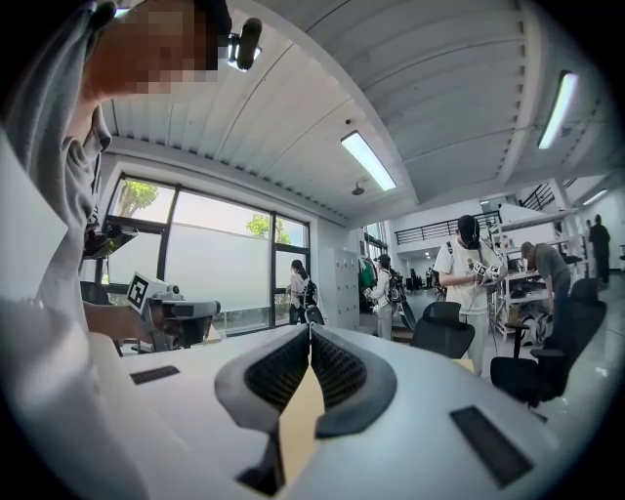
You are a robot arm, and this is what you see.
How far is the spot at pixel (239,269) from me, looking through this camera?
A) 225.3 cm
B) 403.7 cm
A)
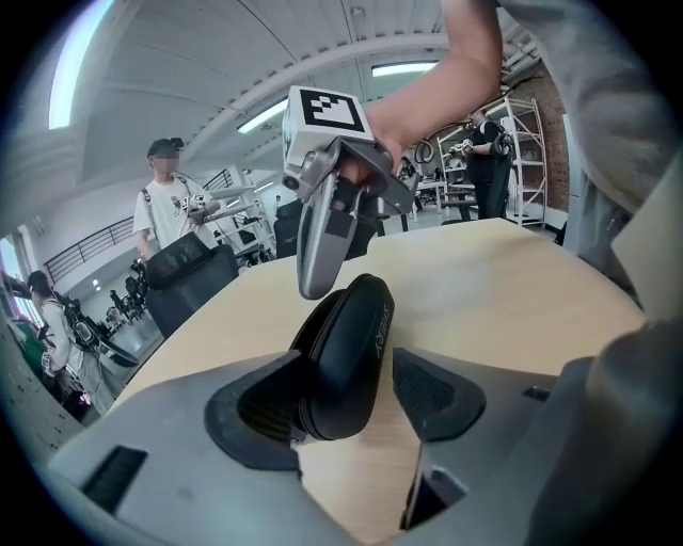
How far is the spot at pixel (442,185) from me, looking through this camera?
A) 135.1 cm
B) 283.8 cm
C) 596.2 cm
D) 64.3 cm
B)
